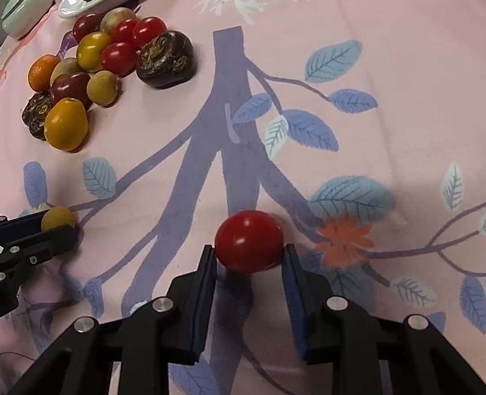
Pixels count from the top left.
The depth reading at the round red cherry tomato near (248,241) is 11.2 centimeters.
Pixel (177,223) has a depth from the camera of 15.0 centimeters.
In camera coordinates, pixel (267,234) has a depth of 11.4 centimeters.
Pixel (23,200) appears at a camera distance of 20.1 centimeters.
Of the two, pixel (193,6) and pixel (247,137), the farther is pixel (193,6).
